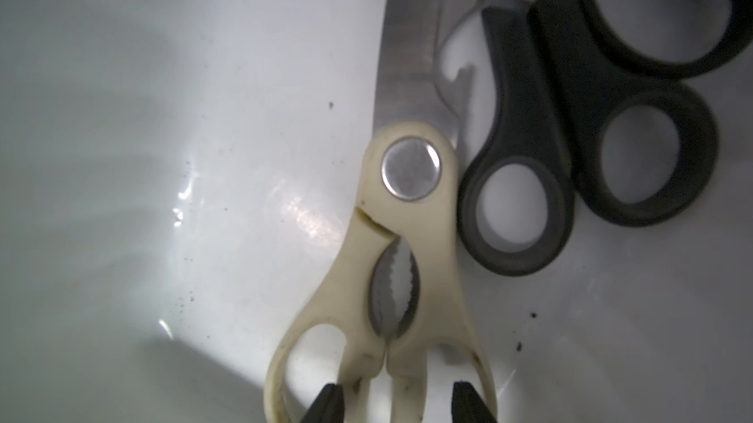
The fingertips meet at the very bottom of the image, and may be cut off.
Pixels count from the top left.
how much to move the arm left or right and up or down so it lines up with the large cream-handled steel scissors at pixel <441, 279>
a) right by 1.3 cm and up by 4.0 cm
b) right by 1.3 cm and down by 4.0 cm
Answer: a)
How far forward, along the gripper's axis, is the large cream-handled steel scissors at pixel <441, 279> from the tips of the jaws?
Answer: 1.2 cm
